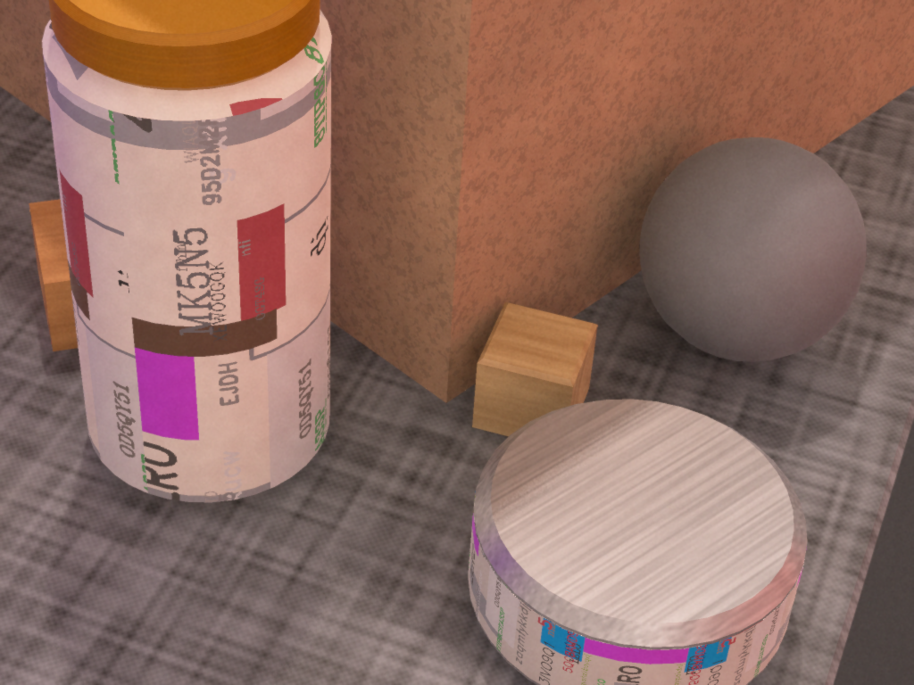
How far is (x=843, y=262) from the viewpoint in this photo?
523 millimetres

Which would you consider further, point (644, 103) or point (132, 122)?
point (644, 103)

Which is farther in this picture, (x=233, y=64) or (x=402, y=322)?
(x=402, y=322)

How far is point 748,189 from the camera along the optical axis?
1.700ft

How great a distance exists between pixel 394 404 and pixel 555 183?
8.0cm

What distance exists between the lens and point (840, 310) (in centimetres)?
53.2

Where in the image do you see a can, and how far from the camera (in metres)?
(634, 548), 0.454 metres

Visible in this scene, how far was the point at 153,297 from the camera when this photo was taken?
45.0cm

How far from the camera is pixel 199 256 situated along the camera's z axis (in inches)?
17.34

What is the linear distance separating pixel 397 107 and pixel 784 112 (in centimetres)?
17.2

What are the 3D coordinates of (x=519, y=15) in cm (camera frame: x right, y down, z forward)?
(1.6, -8.3, 46.7)

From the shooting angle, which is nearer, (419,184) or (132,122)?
(132,122)

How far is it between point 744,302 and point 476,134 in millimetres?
96

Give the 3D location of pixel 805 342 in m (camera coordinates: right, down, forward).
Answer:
(0.101, 0.000, 0.535)

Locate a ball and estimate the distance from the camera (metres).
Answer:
(752, 249), 0.514 metres

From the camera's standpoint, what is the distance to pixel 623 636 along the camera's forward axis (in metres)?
0.44

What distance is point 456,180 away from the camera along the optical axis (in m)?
0.49

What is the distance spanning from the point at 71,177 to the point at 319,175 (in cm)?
6.0

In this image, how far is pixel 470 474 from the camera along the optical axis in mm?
519
